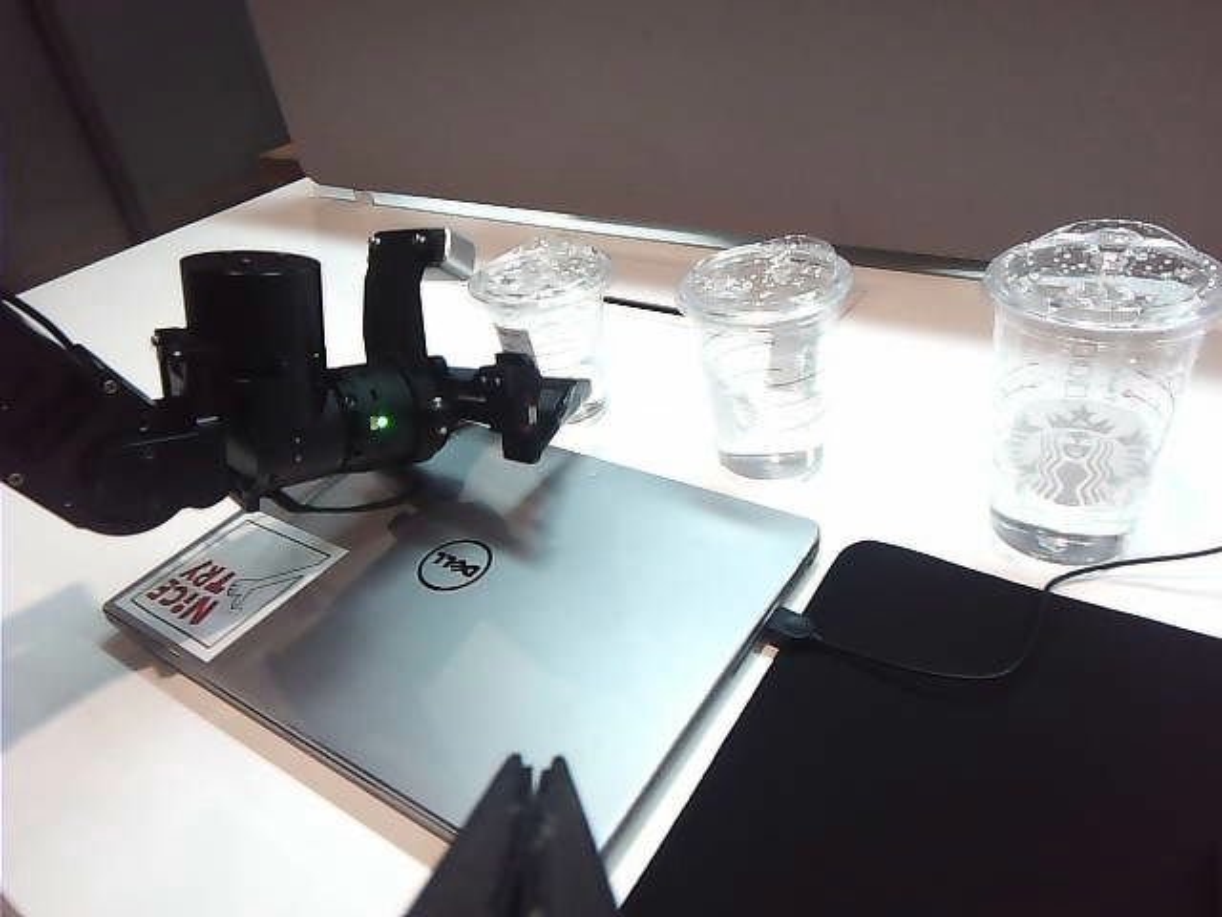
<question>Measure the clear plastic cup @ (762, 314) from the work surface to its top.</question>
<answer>0.126 meters</answer>
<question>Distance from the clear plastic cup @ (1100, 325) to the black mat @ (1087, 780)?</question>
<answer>0.177 meters</answer>
